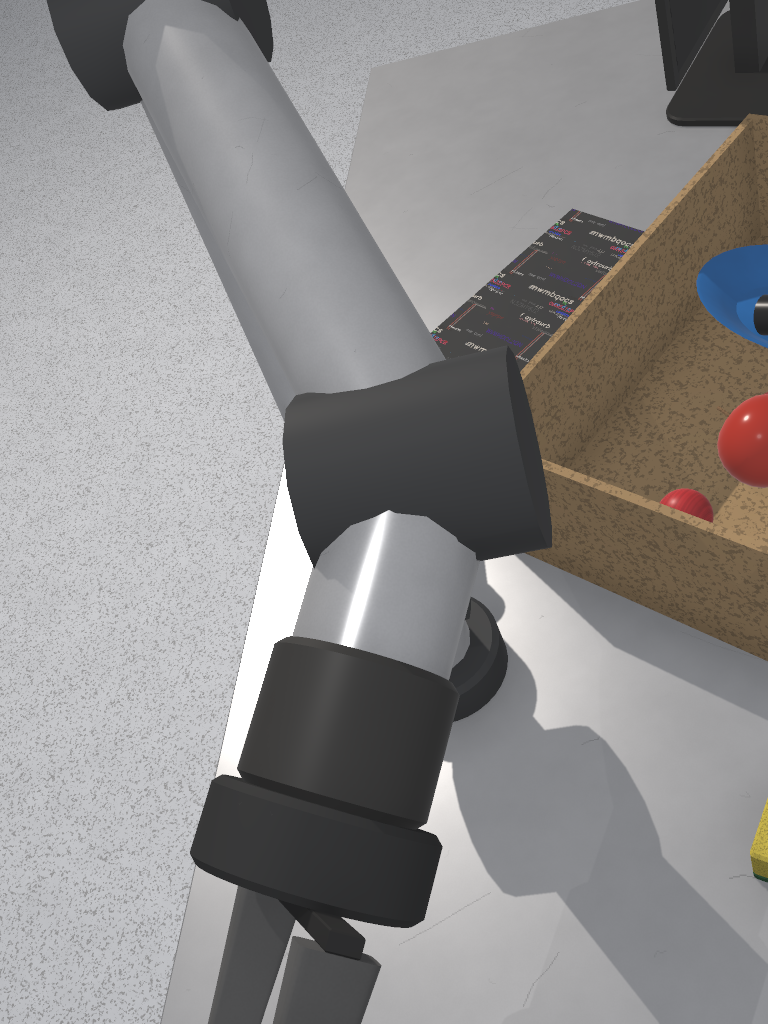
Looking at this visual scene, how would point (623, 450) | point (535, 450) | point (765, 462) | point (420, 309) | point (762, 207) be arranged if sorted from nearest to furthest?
point (535, 450) → point (765, 462) → point (623, 450) → point (762, 207) → point (420, 309)

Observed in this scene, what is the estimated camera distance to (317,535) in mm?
367

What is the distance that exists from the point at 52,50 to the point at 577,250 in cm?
332.9

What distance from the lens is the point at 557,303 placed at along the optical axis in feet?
3.227

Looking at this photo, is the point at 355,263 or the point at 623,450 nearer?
the point at 355,263

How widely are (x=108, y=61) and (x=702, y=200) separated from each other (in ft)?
1.854

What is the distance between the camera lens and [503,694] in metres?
0.773

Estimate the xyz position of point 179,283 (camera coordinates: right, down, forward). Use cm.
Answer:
(-47.4, -52.9, 256.1)

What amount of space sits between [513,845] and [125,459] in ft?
5.397

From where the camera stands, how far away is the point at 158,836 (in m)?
1.606

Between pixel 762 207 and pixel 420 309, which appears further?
pixel 420 309

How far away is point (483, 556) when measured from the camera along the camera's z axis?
37.5cm

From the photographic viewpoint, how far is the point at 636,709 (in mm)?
734

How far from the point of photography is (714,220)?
923 millimetres

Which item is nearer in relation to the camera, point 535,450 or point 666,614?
point 535,450

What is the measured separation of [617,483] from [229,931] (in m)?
0.543

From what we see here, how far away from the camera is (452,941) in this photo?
67.1 cm

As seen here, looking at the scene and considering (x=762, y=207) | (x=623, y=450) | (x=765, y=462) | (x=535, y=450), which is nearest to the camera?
(x=535, y=450)

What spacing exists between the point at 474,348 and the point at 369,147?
45.6 centimetres

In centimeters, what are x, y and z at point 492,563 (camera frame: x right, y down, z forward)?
(8.3, 4.0, 85.1)

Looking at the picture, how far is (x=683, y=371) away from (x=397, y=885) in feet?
2.210

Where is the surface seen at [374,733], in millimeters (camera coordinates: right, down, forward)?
(-3, 68, 339)

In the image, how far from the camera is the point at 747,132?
91.4 centimetres
